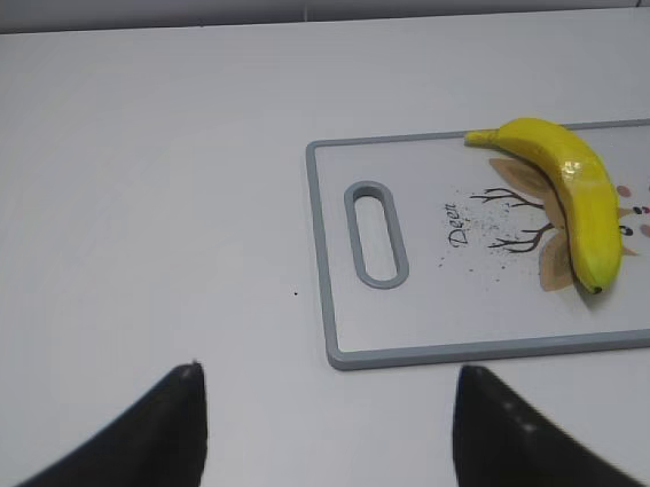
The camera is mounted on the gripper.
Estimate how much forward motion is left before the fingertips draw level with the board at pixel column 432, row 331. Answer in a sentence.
Projected onto the approach axis, the distance from the fingertips to the board at pixel column 432, row 331 comes to 242 millimeters.
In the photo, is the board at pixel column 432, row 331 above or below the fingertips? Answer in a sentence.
In the photo, the board at pixel column 432, row 331 is above the fingertips.
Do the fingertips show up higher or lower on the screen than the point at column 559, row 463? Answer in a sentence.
In the shot, the fingertips appear higher than the point at column 559, row 463.
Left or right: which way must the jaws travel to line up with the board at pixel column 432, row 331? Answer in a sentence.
Measured against the claw, the board at pixel column 432, row 331 lies right.
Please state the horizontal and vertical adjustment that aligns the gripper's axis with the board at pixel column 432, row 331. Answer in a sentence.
The alignment correction needed for the board at pixel column 432, row 331 in the tool frame is 73 millimeters right and 109 millimeters down.
